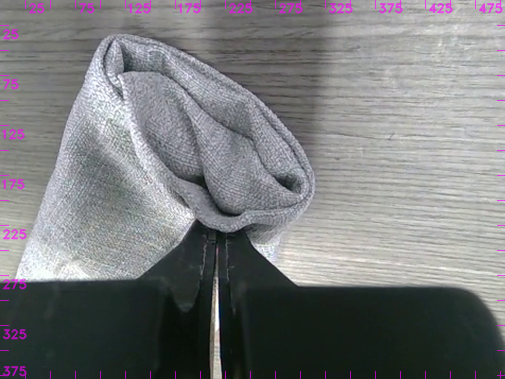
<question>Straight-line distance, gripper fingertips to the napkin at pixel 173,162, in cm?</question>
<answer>From the end effector fingertips to the napkin at pixel 173,162 it is 3.5 centimetres.</answer>
